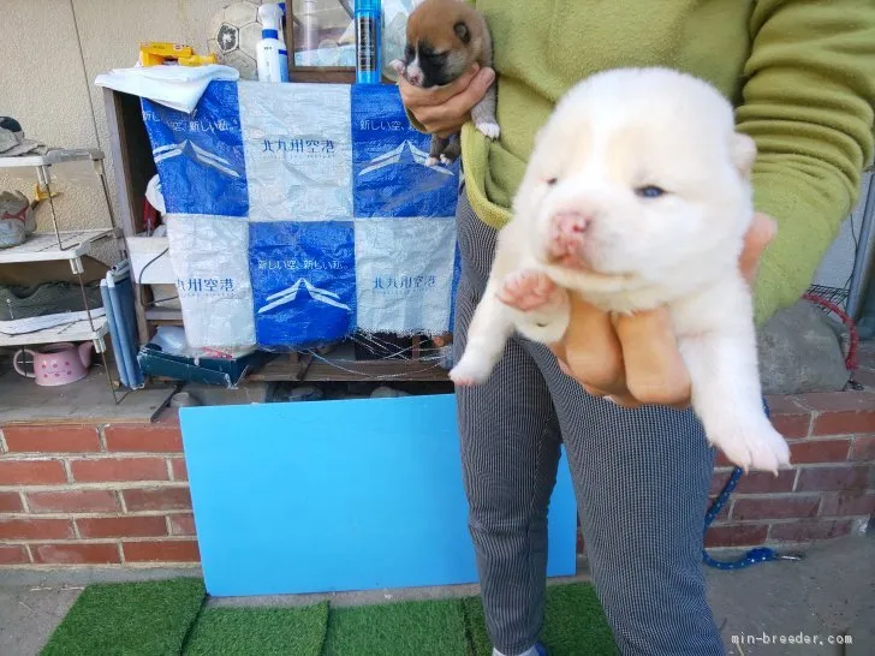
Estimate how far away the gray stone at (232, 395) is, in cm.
235.0
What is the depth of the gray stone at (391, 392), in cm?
238.9
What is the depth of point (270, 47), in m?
2.080
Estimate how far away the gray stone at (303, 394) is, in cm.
239.6
